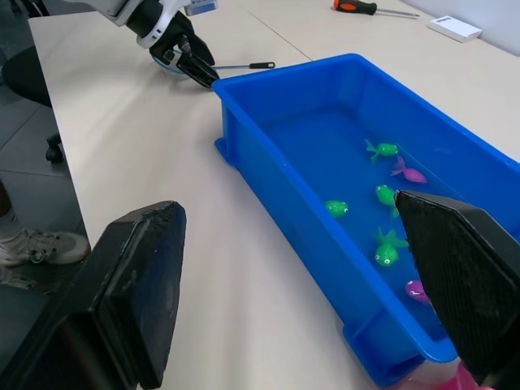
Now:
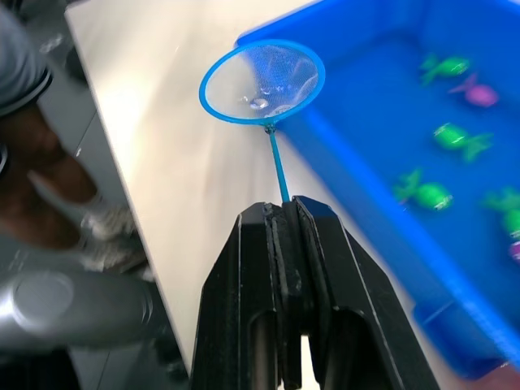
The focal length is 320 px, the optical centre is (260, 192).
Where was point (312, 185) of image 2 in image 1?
[259, 216]
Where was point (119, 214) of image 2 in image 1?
[31, 238]
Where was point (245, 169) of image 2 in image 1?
[202, 197]
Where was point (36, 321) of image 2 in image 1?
out of view
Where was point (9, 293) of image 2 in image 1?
out of view
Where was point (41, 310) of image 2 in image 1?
out of view
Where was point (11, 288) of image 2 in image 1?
out of view
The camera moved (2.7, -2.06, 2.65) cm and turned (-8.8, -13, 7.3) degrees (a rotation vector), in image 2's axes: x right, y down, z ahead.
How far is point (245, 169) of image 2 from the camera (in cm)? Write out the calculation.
Match in image 1: (202, 197)
Lens distortion: small
Corrected for the turn = (202, 197) rotated by (8.8, 13, -7.3) degrees = (273, 150)
Shift in x = 273 − 245 = 28 px
Pixels from centre = 273 − 260 = 13 px
Depth = (focal length × move right − pixels from centre × move ahead) ÷ shift = (320 × 2.7 − 13 × 2.65) ÷ 28 = (864 − 34.45) ÷ 28 = 829.55 ÷ 28 = 29.6 cm
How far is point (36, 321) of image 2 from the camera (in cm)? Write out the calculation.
Match in image 1: out of view, so can't triangulate
Estimated depth ≈ 33.0 cm
